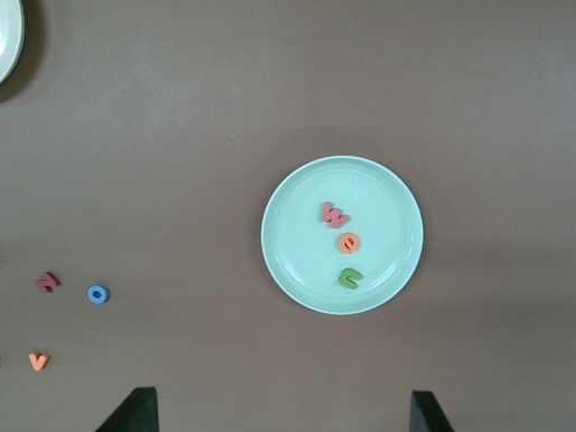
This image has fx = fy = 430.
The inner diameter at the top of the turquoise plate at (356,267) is 188 mm.
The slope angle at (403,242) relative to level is 27 degrees.
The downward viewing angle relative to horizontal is 80 degrees.
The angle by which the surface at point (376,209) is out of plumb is 86 degrees.
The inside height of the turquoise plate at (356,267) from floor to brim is 19 mm.
